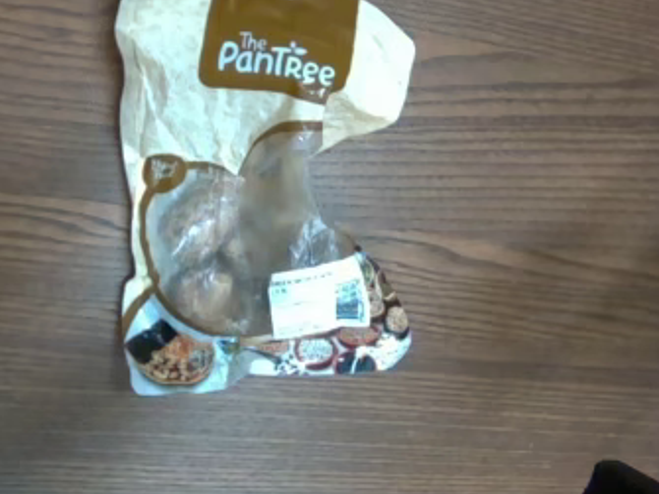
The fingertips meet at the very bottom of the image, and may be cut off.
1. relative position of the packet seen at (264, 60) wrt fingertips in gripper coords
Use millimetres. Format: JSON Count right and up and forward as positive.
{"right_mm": -4, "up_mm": 27, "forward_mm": 230}
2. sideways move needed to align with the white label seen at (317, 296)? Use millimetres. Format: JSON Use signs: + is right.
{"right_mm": 21}
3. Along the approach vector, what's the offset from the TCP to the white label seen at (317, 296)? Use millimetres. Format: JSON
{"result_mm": 197}
